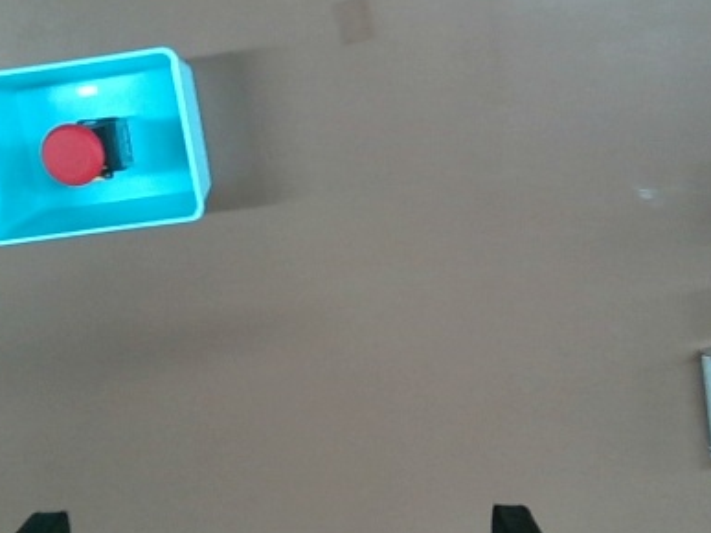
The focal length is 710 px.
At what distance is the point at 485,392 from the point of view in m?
0.567

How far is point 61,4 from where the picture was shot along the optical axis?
0.483 m

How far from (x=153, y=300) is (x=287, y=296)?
0.338 feet

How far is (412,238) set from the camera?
0.533 meters

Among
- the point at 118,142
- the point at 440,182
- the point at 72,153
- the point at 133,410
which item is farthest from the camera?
the point at 133,410

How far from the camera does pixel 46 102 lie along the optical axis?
1.632 feet

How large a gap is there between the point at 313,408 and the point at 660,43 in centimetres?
37.1

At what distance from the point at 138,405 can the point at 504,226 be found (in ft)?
1.041

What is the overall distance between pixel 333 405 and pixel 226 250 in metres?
0.149

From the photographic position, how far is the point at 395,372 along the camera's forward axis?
561 mm

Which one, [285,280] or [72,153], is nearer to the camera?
[72,153]

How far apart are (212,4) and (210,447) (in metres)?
0.340

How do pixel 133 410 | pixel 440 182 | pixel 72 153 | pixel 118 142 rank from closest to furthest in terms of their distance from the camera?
1. pixel 72 153
2. pixel 118 142
3. pixel 440 182
4. pixel 133 410

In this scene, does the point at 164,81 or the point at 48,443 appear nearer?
the point at 164,81

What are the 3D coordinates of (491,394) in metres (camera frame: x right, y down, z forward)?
(0.107, 0.101, 0.568)

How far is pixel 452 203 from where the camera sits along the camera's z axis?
1.727 feet

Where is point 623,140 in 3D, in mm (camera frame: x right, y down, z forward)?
(193, -91, 517)

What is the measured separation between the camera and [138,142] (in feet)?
1.667

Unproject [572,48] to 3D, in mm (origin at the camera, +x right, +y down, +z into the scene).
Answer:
(151, -152, 499)

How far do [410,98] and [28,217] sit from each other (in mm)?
284

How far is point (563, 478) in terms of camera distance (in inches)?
23.18

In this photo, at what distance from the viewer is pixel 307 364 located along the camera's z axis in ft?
1.829

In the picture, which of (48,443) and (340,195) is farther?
(48,443)
